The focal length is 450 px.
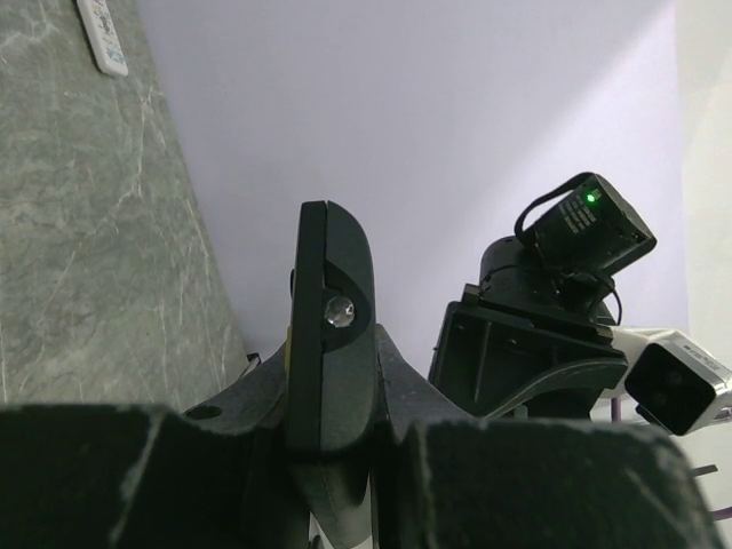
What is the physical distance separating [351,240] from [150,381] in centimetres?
51.5

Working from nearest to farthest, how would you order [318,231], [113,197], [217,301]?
[318,231] < [113,197] < [217,301]

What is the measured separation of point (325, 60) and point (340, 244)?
78.1 centimetres

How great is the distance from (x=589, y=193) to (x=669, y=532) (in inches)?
11.88

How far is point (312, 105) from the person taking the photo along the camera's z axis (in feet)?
2.547

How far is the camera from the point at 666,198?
819mm

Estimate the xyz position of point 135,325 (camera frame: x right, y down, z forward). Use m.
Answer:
(-0.263, 0.055, 0.510)

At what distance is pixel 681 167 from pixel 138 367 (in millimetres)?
936

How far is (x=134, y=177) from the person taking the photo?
584mm

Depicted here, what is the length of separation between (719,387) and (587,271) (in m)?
0.101

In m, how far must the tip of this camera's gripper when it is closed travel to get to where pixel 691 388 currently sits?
0.214

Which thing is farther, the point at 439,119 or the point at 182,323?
the point at 439,119

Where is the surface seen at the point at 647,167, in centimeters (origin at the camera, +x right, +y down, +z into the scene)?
(51.5, -19.9, 80.5)

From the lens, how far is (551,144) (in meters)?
0.791

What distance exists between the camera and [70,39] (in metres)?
0.515

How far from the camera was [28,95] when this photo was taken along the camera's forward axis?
1.402 feet

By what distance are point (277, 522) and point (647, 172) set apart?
3.069 ft

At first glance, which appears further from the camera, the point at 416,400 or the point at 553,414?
the point at 553,414

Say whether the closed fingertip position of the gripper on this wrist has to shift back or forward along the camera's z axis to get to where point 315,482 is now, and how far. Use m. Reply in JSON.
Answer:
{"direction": "back", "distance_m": 0.086}

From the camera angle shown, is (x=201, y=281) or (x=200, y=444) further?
(x=201, y=281)

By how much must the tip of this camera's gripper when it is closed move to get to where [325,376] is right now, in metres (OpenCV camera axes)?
(0.000, -0.004, -0.087)

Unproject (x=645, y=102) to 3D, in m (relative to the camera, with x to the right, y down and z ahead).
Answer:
(0.495, -0.308, 0.779)

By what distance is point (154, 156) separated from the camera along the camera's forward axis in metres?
0.657

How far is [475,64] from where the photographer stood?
0.763m

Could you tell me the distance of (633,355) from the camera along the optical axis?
0.268 m

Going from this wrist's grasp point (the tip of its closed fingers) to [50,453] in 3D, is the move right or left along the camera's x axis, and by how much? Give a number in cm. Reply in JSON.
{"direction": "left", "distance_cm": 1.7}

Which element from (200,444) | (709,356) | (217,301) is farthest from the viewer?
(217,301)
